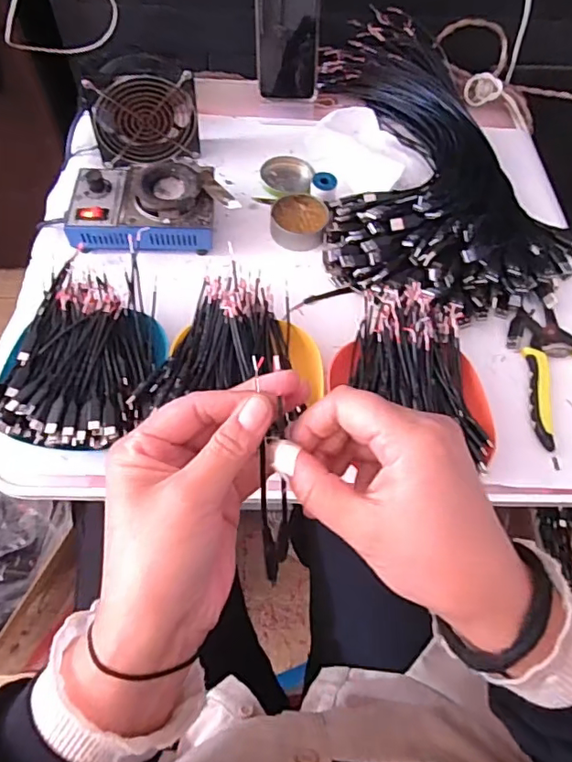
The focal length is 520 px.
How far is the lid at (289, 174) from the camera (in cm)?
64.9
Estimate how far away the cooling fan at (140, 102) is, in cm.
60.7
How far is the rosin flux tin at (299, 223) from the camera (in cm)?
58.8
